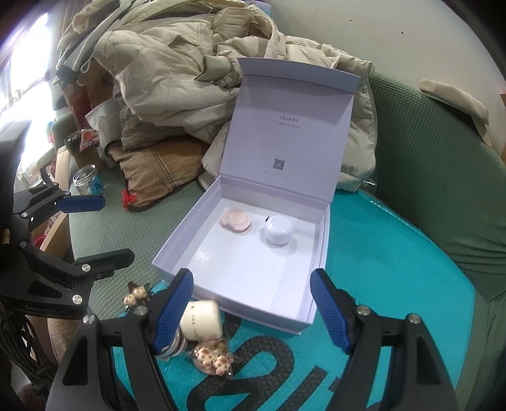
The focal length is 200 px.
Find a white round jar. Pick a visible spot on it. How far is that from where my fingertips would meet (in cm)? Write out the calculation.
Where the fingertips would meet: pixel (252, 272), depth ≈ 12.9 cm
White round jar: pixel (277, 233), depth ≈ 30.4 cm
Forward = object depth − fingertip depth = 30.4 − 12.9 = 17.5 cm
Right of the fingertips ≈ 4.1 cm
Down from the fingertips ≈ -1.3 cm
Straight-line distance = √(forward² + right² + down²) = √(17.5² + 4.1² + (-1.3)²) = 18.0 cm
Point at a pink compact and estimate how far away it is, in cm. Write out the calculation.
Position in the image: (236, 219)
Edges: (222, 213), (250, 226)
Apparent span = √((250 − 222)² + (226 − 213)²) = 31 px
Physical span ≈ 5.8 cm
Distance = focal length × physical span ÷ apparent span = 200 × 5.8 ÷ 31 = 37.4 cm
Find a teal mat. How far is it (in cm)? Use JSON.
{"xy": [395, 284], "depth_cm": 27.4}
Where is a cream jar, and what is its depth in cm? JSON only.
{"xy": [202, 319], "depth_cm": 19.5}
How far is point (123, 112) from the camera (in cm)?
34.2
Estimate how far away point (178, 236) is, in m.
0.283
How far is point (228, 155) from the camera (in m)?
0.355
